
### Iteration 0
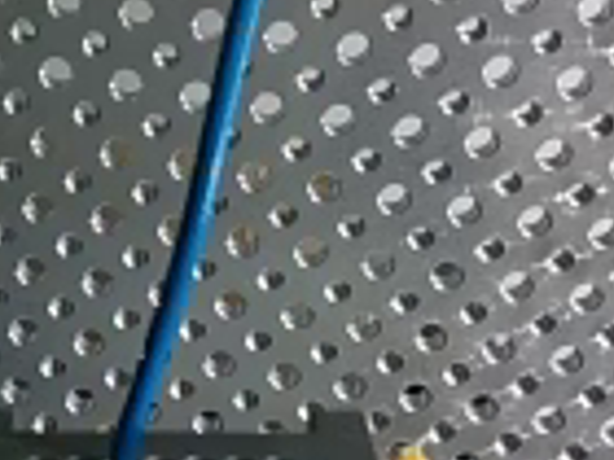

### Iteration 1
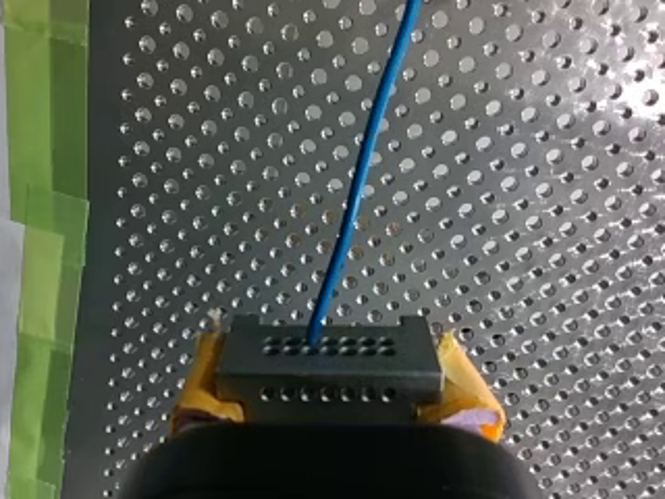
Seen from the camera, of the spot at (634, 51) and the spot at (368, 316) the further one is the spot at (368, 316).

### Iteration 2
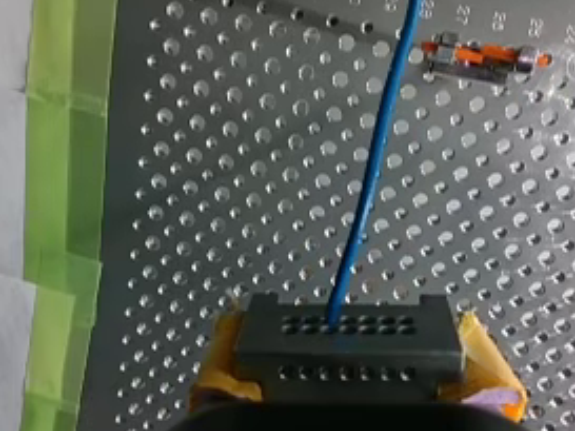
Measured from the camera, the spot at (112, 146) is 40 centimetres away.
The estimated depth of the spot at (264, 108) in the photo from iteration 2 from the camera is 38 centimetres.
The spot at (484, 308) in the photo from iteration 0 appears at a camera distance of 39 centimetres.

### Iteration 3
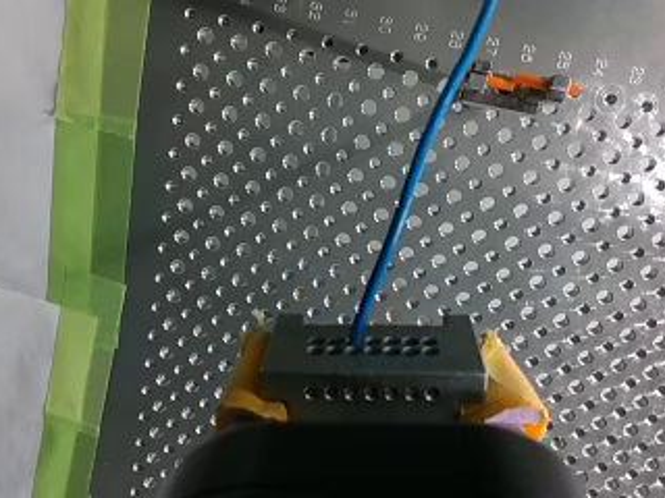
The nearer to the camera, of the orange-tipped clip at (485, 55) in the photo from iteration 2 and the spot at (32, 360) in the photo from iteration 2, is the orange-tipped clip at (485, 55) in the photo from iteration 2.
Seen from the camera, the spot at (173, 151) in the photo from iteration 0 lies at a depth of 37 centimetres.
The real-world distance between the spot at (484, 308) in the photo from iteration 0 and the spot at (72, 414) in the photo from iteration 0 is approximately 13 centimetres.
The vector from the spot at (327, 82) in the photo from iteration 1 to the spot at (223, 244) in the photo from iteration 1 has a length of 12 centimetres.
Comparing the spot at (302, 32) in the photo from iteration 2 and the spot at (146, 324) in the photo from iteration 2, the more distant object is the spot at (146, 324) in the photo from iteration 2.
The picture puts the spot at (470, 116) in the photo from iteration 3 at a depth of 36 centimetres.
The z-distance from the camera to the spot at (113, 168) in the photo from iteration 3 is 39 centimetres.
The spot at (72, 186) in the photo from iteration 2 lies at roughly 41 centimetres from the camera.
